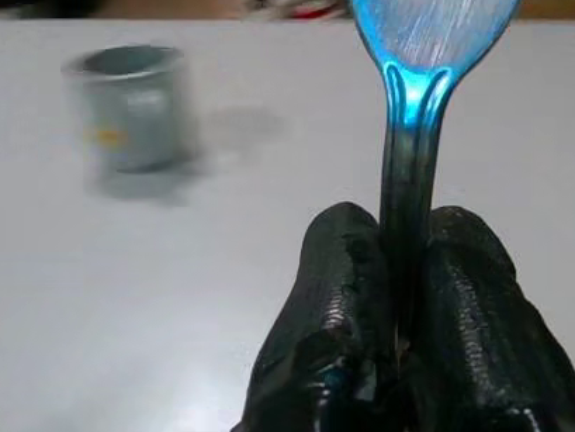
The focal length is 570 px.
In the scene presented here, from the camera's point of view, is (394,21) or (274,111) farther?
(274,111)

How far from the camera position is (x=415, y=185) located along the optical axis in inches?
3.49

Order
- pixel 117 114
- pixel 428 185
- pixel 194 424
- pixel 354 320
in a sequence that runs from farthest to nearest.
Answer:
pixel 117 114 > pixel 194 424 > pixel 428 185 > pixel 354 320

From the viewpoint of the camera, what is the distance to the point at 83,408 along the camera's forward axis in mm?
273

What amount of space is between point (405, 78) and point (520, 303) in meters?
0.044

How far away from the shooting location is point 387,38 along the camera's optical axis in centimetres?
9.9

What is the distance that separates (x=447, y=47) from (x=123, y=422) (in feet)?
0.752

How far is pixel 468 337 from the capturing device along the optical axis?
0.213 feet

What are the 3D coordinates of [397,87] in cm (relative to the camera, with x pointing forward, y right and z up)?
(9.5, 1.9, 2.2)

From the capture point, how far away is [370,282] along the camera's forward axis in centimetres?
7.4

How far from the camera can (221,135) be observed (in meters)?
0.492

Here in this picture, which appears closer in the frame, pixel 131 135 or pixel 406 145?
pixel 406 145

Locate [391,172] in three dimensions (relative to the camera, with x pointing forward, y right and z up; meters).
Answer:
(0.090, 0.017, 0.007)

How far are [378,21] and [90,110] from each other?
0.357 metres

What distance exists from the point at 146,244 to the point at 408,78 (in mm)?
302

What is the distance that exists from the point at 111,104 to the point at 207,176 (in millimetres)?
83

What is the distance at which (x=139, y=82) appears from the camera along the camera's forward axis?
1.355 ft

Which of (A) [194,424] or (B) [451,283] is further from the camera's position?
(A) [194,424]

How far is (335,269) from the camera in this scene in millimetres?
76

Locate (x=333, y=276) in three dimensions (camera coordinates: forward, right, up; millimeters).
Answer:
(74, 6, -8)

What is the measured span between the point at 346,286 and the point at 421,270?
17mm

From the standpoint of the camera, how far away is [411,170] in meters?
0.090

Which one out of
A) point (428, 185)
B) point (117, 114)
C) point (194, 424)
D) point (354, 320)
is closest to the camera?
point (354, 320)
